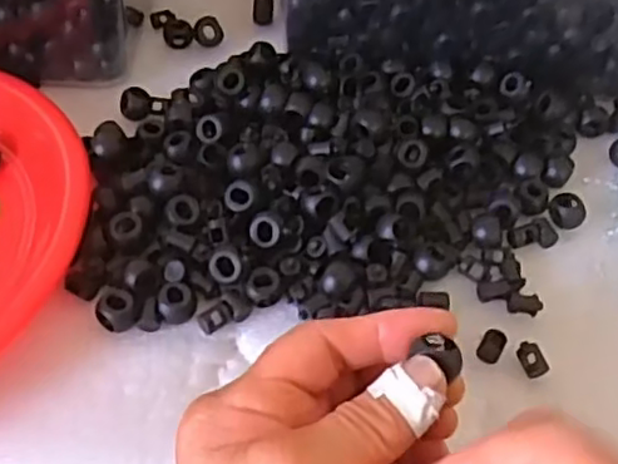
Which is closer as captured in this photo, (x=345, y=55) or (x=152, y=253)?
(x=152, y=253)

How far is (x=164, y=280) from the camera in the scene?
325 millimetres

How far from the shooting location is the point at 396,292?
33.6 centimetres

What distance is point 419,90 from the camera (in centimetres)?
39.8

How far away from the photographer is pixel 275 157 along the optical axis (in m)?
0.362

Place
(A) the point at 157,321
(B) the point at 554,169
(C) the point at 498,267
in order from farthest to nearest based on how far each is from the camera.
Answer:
(B) the point at 554,169
(C) the point at 498,267
(A) the point at 157,321

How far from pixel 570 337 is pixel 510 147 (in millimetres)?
107

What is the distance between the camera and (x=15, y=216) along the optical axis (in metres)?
0.354

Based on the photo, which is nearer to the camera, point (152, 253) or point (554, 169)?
point (152, 253)

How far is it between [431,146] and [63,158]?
0.590 ft

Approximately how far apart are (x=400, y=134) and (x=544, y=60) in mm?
106

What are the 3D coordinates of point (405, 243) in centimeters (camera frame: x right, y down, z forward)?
(4.3, 0.5, 34.1)

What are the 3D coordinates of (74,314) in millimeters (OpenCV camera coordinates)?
(-99, 35, 319)

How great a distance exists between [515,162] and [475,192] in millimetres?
26

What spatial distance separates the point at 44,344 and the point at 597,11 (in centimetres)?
31.1

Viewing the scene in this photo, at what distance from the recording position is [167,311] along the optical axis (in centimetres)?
31.9

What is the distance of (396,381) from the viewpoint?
243 mm

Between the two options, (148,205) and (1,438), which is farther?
(148,205)

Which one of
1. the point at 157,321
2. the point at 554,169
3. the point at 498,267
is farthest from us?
the point at 554,169

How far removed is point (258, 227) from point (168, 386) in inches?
3.08

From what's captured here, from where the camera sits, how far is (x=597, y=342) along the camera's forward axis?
0.329m

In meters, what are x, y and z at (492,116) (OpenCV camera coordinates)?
(0.095, -0.060, 0.398)

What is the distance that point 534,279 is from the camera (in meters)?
0.347
